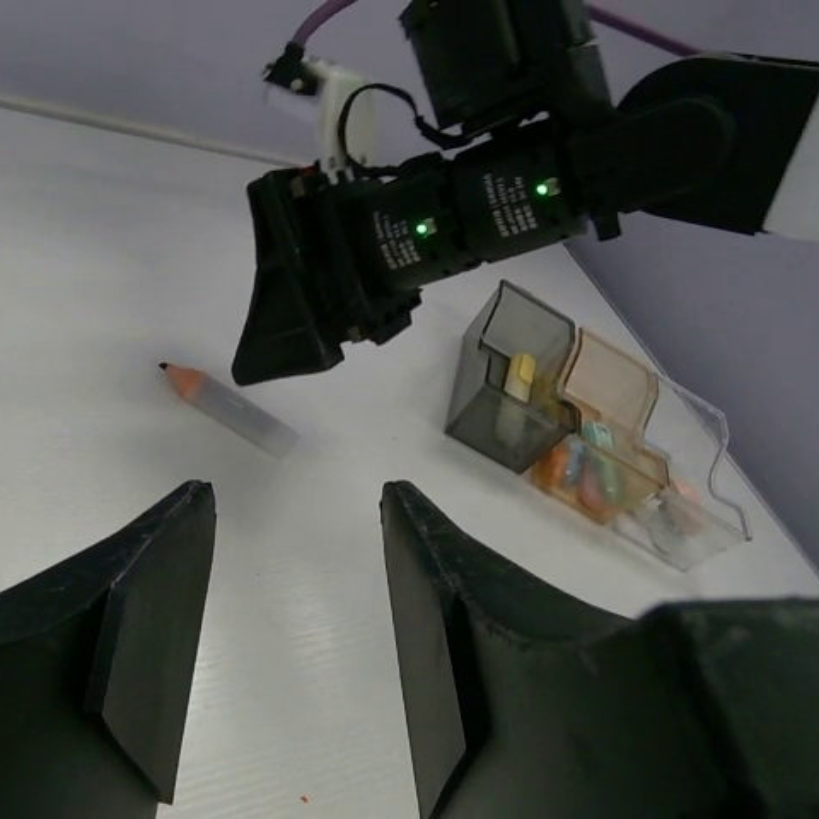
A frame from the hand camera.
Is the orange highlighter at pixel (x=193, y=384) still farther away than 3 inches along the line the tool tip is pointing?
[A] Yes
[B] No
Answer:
A
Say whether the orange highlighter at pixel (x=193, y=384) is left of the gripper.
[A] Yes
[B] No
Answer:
A
